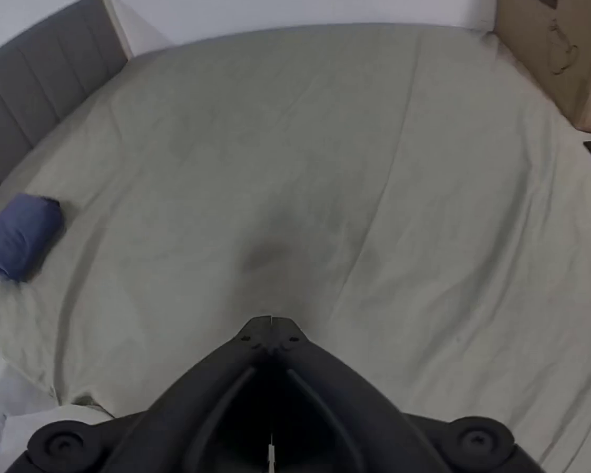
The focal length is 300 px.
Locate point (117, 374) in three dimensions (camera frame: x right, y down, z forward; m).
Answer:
(-0.202, 0.170, 0.290)

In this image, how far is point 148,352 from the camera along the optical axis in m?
0.304

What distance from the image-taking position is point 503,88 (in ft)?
1.680

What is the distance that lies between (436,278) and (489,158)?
0.775ft

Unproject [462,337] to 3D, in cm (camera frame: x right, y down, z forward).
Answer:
(17.1, 10.8, 27.2)

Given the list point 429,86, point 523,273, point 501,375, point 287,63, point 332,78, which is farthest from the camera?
point 287,63

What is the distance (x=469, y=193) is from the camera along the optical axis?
37.0 centimetres

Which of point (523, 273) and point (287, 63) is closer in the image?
point (523, 273)

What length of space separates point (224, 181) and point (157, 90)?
51.1cm

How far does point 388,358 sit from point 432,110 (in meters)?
0.435

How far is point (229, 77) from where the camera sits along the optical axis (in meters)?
0.677

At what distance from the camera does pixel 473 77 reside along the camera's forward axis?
0.546m

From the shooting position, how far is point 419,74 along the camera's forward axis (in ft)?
1.872

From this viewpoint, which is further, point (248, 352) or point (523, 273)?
point (523, 273)

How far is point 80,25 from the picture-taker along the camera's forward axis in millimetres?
731

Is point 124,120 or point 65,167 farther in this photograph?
point 124,120

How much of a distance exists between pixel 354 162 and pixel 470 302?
25.4cm

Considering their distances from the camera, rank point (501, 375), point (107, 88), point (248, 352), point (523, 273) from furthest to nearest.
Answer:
point (107, 88)
point (523, 273)
point (501, 375)
point (248, 352)

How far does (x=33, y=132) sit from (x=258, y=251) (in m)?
0.929

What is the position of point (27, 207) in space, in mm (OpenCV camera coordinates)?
(-502, -35, 412)

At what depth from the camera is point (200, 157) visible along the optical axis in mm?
491

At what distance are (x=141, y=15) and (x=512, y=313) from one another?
146.9cm

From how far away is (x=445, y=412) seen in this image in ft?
0.772
